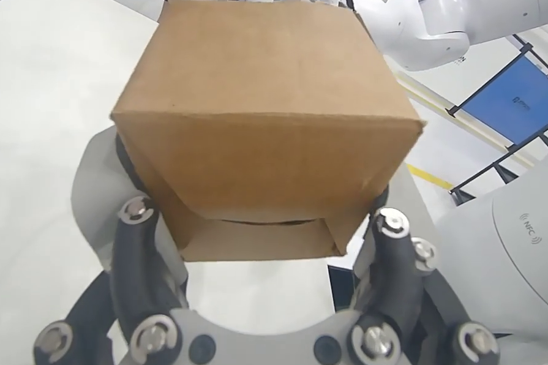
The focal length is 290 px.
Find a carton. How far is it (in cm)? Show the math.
Location: (261, 78)
Opposite edges: (117, 130), (422, 130)
Apparent span = 422 - 117 = 305 px
True span: about 7.7 cm
Depth = focal length * true span / apparent span = 290 * 7.7 / 305 = 7.3 cm
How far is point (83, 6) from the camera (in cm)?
53.4
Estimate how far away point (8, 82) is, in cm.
35.7
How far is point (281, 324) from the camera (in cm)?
35.5
